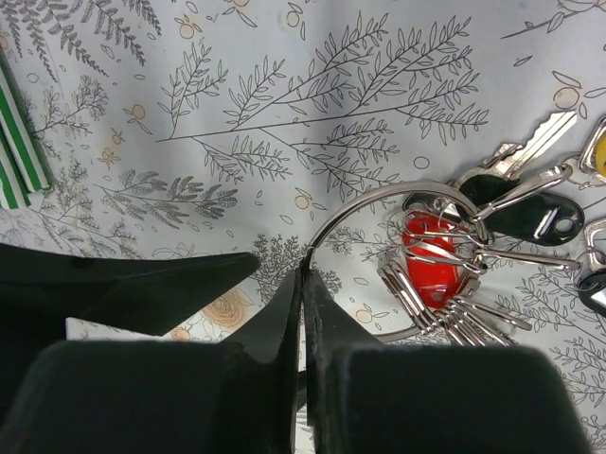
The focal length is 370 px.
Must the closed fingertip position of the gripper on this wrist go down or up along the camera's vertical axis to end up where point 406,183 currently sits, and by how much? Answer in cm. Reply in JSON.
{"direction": "up", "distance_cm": 3.9}

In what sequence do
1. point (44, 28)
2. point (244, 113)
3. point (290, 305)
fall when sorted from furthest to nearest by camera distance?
point (44, 28) → point (244, 113) → point (290, 305)

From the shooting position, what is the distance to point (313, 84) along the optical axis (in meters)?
0.16

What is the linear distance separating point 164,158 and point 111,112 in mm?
42

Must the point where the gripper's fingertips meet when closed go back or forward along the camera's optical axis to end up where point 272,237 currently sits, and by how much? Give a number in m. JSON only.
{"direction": "forward", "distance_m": 0.057}

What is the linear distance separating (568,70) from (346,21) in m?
0.08

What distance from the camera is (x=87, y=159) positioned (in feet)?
0.78

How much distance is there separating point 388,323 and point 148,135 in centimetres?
17.1

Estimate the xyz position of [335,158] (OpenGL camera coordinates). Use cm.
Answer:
(1.4, 3.4, -17.4)

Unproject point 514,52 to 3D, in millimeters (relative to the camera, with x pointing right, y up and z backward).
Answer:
(75, 64, -132)

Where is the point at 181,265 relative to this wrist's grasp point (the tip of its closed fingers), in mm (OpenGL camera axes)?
(-58, 3, -24)

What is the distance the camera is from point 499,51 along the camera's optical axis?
13.3 centimetres

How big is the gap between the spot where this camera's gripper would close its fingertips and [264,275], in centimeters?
7.6

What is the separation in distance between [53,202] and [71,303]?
0.15 m

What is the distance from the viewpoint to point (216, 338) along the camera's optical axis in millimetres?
261

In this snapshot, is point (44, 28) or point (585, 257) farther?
point (44, 28)

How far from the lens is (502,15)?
12.9cm

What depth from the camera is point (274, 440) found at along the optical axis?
6.0cm

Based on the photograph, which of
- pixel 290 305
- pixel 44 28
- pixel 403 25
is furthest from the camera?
pixel 44 28

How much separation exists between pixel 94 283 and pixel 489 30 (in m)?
0.18

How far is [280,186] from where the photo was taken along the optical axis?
19.1 cm

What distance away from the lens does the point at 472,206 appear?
0.15 meters

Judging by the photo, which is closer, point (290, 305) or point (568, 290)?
point (290, 305)

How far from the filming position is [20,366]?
0.457 ft

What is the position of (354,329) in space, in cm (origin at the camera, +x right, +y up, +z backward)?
(1.1, -2.3, -8.5)

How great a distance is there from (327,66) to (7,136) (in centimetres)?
21.5

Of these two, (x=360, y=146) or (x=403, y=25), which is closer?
(x=403, y=25)
